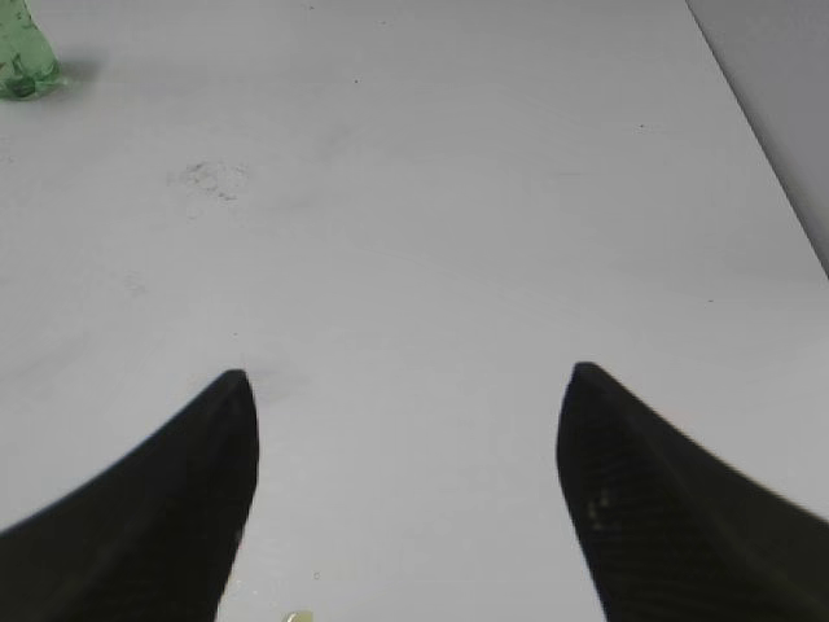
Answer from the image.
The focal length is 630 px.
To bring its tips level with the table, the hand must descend 216 millimeters.
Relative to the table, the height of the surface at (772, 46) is 40 millimeters.
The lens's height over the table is 328 millimeters.
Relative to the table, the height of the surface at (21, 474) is 0 millimeters.
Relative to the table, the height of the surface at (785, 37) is 54 millimeters.
